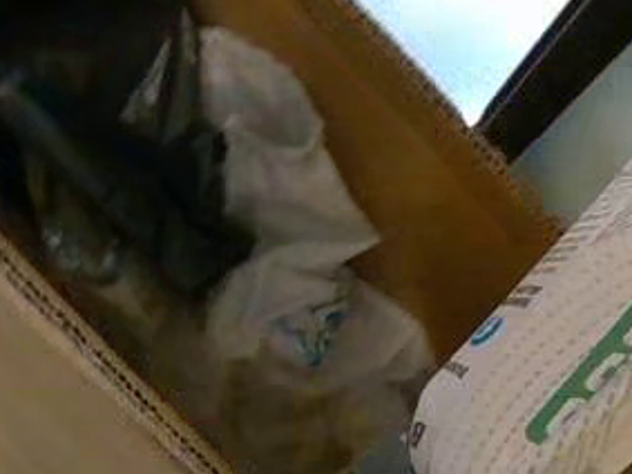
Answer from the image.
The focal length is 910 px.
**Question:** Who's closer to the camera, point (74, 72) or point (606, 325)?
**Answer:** Point (606, 325)

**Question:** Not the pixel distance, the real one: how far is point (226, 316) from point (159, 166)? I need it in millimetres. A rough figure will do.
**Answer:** 91mm

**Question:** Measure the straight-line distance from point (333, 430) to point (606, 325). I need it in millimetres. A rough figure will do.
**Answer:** 499mm

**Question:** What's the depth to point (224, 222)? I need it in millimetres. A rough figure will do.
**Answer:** 536mm

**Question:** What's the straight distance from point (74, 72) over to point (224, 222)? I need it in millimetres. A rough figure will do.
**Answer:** 119mm

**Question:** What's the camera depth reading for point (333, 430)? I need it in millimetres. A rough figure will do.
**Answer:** 561mm

